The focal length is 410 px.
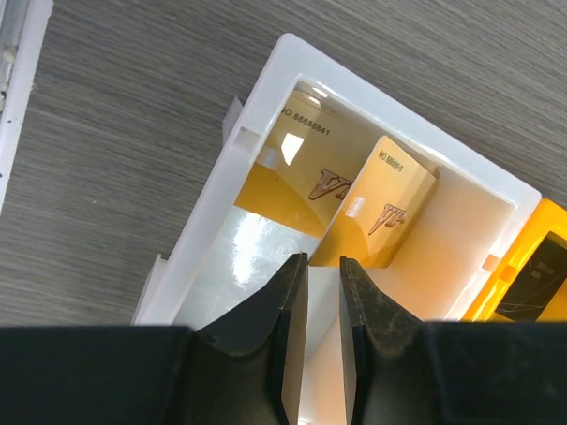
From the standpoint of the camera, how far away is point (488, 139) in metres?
0.228

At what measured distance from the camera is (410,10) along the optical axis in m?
0.199

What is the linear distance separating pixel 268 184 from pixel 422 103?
10.1 cm

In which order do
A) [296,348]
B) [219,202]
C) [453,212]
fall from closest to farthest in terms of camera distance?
[296,348]
[219,202]
[453,212]

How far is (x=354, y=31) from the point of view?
7.87 inches

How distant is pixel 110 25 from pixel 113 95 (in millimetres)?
30

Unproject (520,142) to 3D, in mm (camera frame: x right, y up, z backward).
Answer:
(144, 42, -231)

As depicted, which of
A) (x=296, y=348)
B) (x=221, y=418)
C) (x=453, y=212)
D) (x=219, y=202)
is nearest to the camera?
(x=221, y=418)

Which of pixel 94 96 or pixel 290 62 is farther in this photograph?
pixel 94 96

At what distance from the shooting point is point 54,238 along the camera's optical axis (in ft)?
0.702

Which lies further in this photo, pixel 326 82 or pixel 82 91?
pixel 82 91

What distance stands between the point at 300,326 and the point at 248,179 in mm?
80

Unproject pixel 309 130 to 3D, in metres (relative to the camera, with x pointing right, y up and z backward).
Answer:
(0.012, 0.036, -0.177)

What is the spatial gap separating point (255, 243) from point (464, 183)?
11.4cm

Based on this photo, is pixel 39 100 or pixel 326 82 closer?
pixel 326 82

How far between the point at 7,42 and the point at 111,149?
5.7 centimetres

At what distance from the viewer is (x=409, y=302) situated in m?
0.191

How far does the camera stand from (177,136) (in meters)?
0.206

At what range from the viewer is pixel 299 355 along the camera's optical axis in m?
0.118

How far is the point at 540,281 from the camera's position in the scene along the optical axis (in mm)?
232

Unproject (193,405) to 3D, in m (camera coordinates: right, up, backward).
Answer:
(-0.008, -0.018, -0.039)

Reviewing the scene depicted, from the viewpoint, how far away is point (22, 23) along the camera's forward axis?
18.3cm

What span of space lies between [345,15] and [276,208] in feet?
0.333
